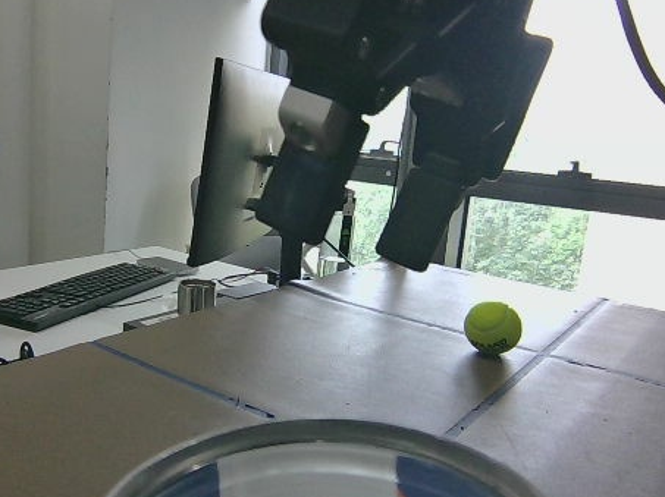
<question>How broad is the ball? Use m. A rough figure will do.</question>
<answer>0.07 meters</answer>
